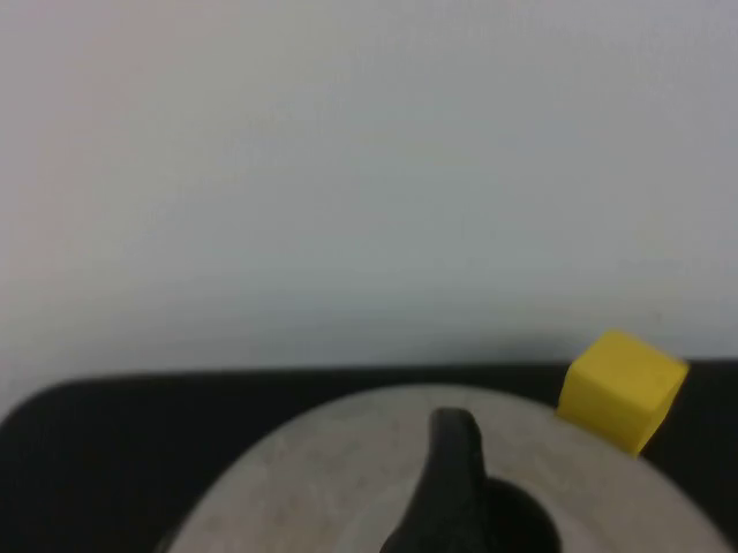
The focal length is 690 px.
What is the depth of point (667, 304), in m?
0.345
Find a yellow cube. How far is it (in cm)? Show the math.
Position in the image: (618, 392)
Edge pixels: (596, 432), (643, 342)
Size in the image = sqrt((643 - 596)^2 + (432 - 342)^2) = 102 px
Physical size ≈ 4.4 cm
Depth = focal length * physical size / size in the image = 690 * 4.4 / 102 = 29.8 cm
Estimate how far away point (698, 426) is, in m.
0.328
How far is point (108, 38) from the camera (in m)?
0.261
